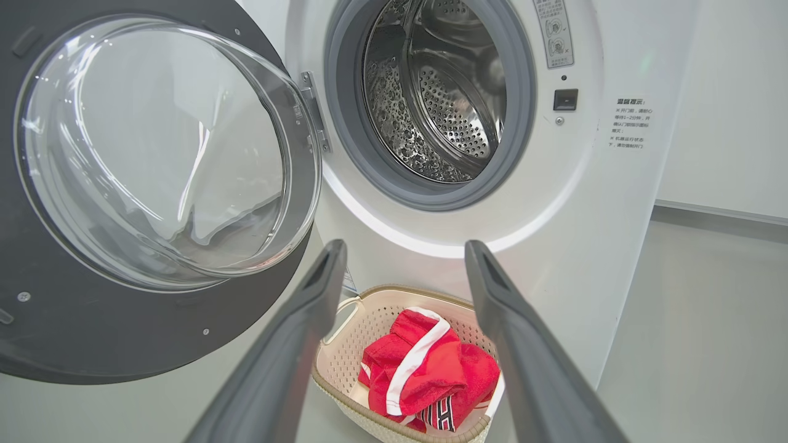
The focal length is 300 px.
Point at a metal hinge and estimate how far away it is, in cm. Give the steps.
Location: (308, 83)
Opposite edges: (303, 73), (323, 152)
Size in the image = √((323 - 303)² + (152 - 73)²) = 81 px
True size ≈ 13.0 cm
Depth = focal length × true size / size in the image = 300 × 13.0 / 81 = 48.1 cm
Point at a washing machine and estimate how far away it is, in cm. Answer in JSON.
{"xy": [173, 102], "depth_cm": 27.7}
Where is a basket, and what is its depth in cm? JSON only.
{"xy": [378, 305], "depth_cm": 58.3}
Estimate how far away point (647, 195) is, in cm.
27.7
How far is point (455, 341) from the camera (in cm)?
44.7
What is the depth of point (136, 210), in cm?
25.8
